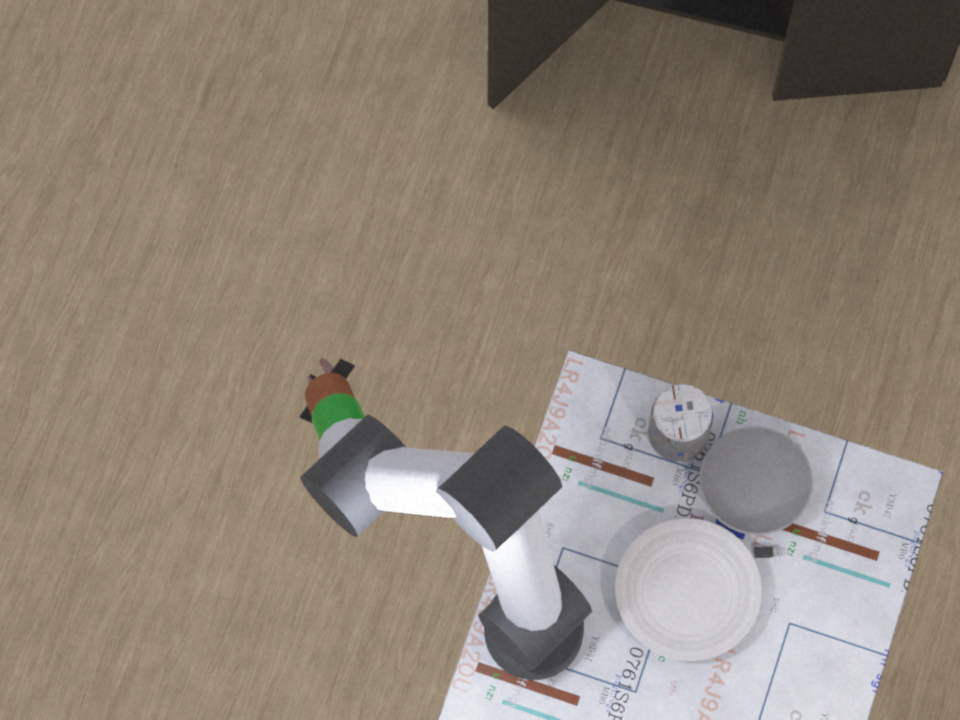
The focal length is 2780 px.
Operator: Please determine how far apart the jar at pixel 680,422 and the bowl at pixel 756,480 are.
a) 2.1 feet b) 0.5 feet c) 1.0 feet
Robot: b
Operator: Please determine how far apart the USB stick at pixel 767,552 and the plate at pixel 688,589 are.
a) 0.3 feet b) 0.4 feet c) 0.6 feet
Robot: b
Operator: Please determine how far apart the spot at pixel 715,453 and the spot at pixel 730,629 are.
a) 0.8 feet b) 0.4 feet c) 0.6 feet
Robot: a
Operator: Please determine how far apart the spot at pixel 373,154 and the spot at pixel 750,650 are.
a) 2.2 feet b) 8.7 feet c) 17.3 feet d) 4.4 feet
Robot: d
